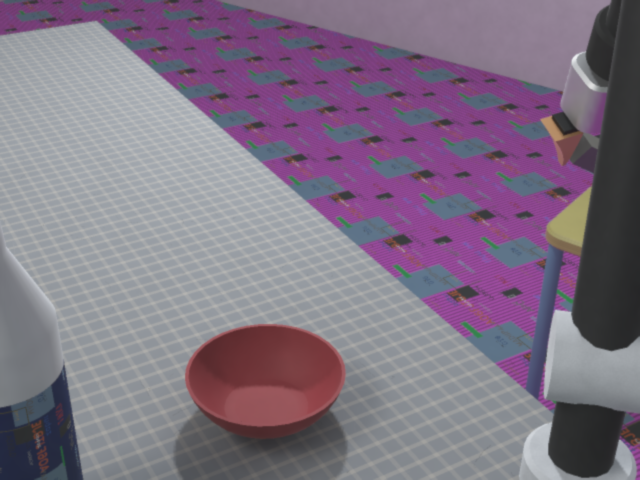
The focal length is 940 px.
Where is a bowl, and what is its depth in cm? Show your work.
Location: (265, 379)
Opposite edges: (185, 381), (344, 381)
Span in the image = 344 - 185 = 159 px
Physical span ~ 12.9 cm
Distance from the camera = focal length * physical span / span in the image = 940 * 12.9 / 159 = 76.3 cm
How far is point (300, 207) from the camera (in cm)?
109.4
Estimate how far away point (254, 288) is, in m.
0.95
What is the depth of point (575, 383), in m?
0.63
